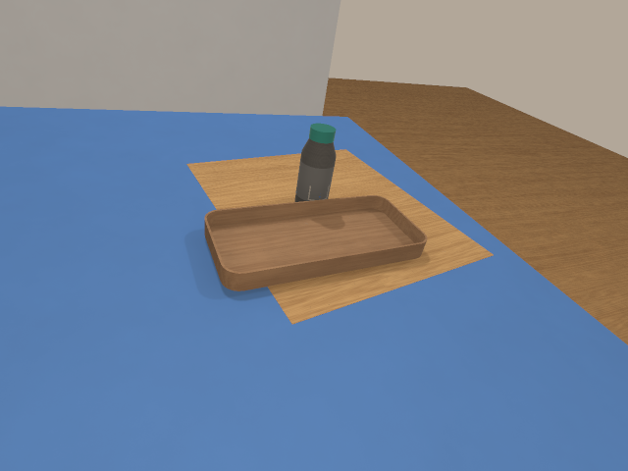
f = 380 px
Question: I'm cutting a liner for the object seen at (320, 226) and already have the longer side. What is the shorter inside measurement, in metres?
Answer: 0.104

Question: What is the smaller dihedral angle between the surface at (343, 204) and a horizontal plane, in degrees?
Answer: 90

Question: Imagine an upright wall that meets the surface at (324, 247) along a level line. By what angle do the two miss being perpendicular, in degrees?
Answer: 0

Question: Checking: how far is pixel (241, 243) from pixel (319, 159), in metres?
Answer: 0.133

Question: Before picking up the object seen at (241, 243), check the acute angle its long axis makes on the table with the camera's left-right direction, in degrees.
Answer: 24

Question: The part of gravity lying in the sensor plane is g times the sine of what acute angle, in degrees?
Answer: 56

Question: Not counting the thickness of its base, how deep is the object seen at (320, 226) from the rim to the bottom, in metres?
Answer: 0.019

